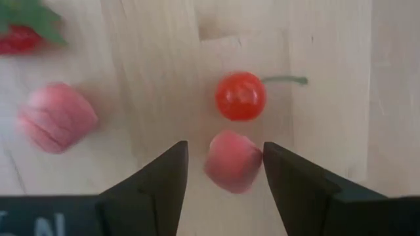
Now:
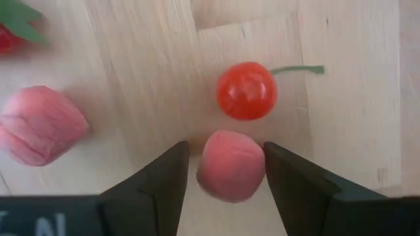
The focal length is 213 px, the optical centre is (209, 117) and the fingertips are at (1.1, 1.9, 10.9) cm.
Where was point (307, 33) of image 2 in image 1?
[294, 48]
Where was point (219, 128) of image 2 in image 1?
[217, 127]
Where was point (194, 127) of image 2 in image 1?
[194, 125]
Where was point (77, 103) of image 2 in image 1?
[89, 98]
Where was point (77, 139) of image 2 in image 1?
[88, 131]
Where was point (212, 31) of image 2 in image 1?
[214, 42]
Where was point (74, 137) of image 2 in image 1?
[86, 129]
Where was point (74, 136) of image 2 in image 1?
[86, 128]
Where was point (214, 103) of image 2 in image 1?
[213, 105]
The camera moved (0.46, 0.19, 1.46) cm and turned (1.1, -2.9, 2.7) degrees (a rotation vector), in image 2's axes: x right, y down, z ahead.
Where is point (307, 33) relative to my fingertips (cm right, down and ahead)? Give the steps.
In image 1: (294, 48)
Lens distortion: small
With the camera's turn undone = (294, 48) rotated by (-1.1, 2.9, -2.7) degrees = (303, 47)
Disparity in y = 47 - 33 = 14 px
Pixels from centre = 47 - 117 = -70 px
Depth = (focal length · move down - pixels from centre · move ahead) / disparity = (213 · 0.19 - (-70) · 1.46) / 14 = (40.47 - (-102.2)) / 14 = 142.67 / 14 = 10.2 cm
Right of the camera = (x - centre x) · depth / focal length = (307 - 209) · 10.2 / 213 = 4.7 cm
Down from the camera = (y - centre y) · depth / focal length = (33 - 117) · 10.2 / 213 = -4.0 cm
Offset = (right, down, depth) - fingertips = (4.7, -4.0, 10.2) - (1.1, 1.9, 10.9) = (3.6, -5.9, -0.7) cm
Would the fingertips close on that exact spot? no
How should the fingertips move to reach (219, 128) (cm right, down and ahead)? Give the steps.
In image 1: (217, 127)
Lens distortion: small
With the camera's turn undone = (217, 127) rotated by (-1.1, 2.9, -2.7) degrees = (228, 130)
Disparity in x = 228 - 219 = 9 px, too small to triangulate
Depth ≈ 10.7 cm
Right of the camera = (x - centre x) · depth / focal length = (219 - 209) · 10.7 / 213 = 0.5 cm
Down from the camera = (y - centre y) · depth / focal length = (128 - 117) · 10.7 / 213 = 0.6 cm
Offset = (right, down, depth) - fingertips = (0.5, 0.6, 10.7) - (1.1, 1.9, 10.9) = (-0.6, -1.3, -0.2) cm
Would the fingertips close on that exact spot? maybe
